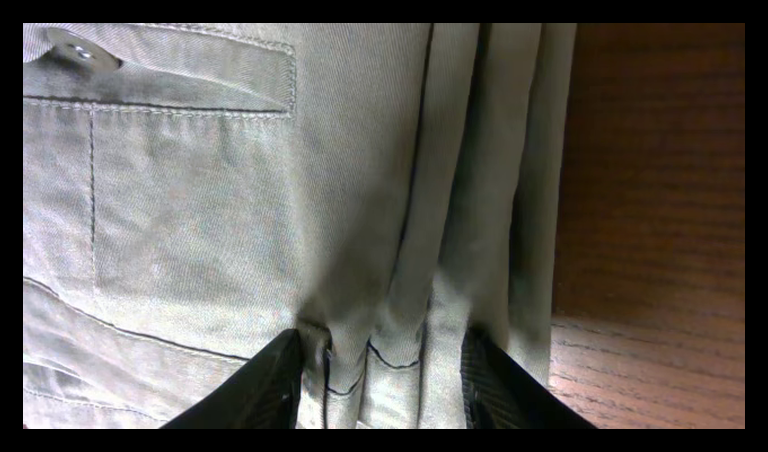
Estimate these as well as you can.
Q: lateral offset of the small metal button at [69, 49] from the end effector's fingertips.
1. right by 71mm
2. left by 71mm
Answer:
2
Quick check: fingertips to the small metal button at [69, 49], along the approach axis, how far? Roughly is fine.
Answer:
19mm.
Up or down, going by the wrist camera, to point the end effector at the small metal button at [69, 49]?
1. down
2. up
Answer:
2
